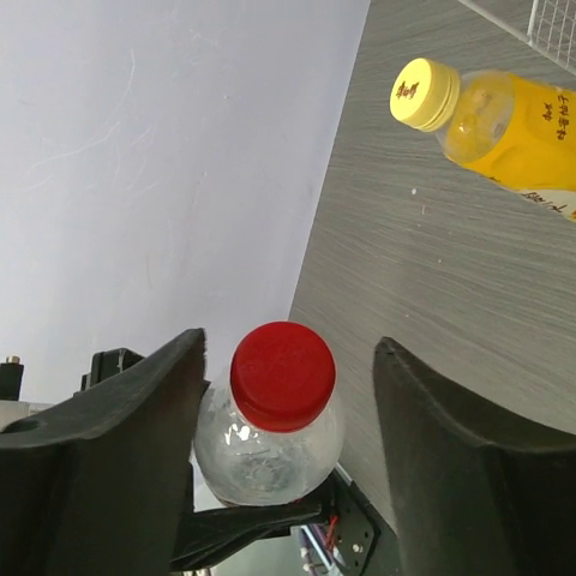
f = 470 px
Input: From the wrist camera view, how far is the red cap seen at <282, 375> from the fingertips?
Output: 1.8 centimetres in a straight line.
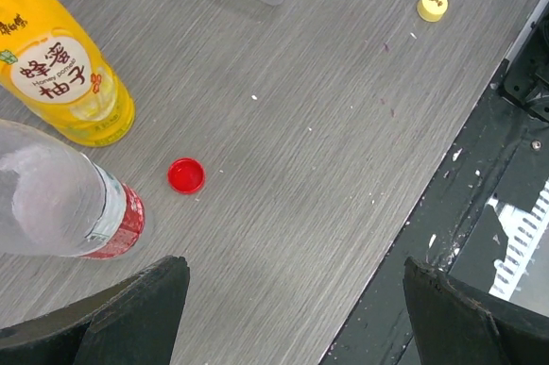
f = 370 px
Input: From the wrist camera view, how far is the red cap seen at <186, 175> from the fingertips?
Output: 22.0 centimetres in a straight line.
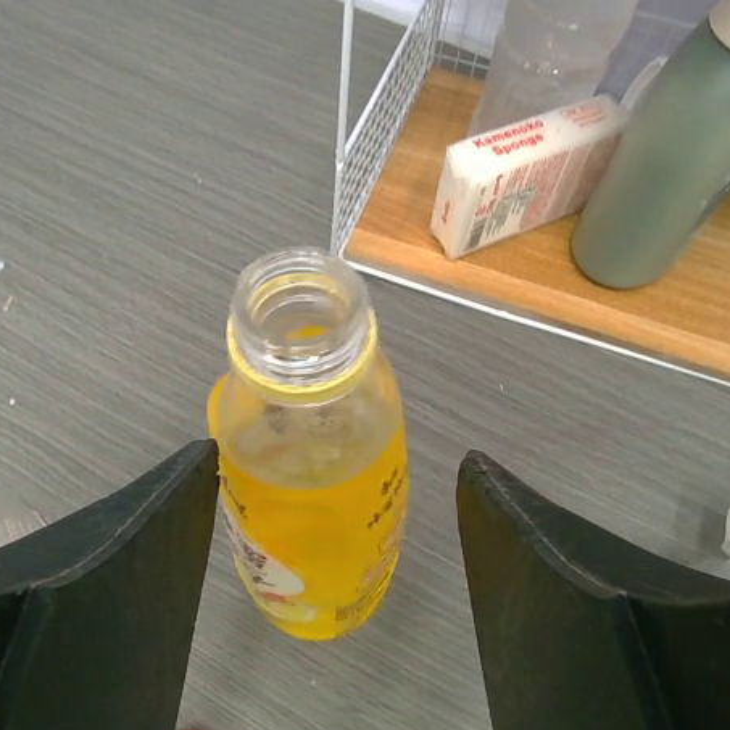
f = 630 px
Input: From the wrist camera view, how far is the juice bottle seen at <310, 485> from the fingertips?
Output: 0.9 centimetres in a straight line.
